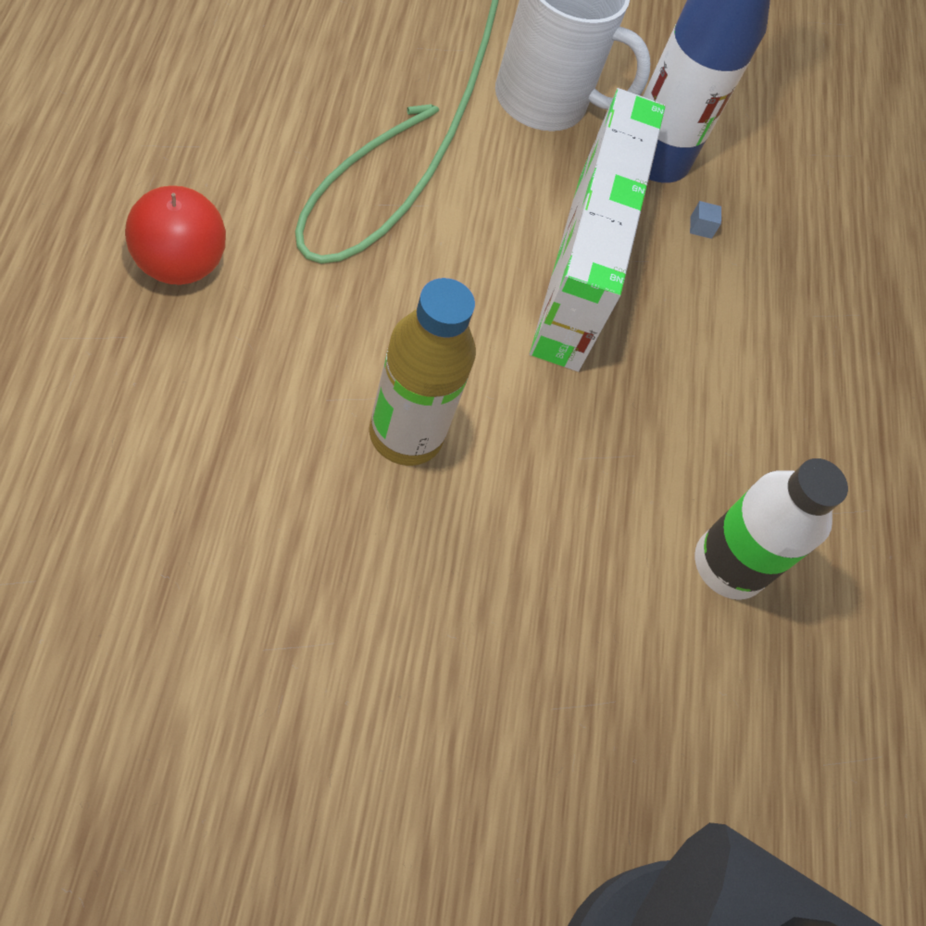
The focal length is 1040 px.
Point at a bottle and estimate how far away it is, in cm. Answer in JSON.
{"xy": [424, 374], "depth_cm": 58.1}
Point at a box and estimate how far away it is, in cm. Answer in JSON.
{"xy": [599, 231], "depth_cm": 67.5}
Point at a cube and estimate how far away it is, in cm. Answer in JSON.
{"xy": [706, 219], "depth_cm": 80.2}
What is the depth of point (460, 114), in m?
0.820
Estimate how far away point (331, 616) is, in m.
0.617
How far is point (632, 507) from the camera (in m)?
0.692
